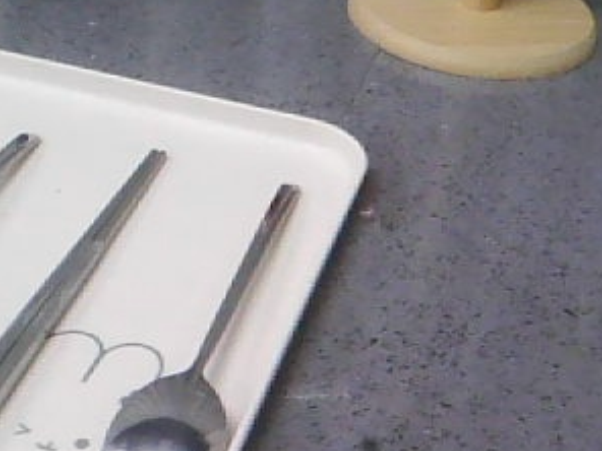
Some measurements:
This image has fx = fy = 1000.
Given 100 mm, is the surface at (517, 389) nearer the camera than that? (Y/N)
N.
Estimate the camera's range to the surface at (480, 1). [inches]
23.5 in.
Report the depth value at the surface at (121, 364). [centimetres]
34.9 cm.
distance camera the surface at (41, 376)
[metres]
0.341 m.
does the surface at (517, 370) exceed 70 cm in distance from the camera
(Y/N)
N.
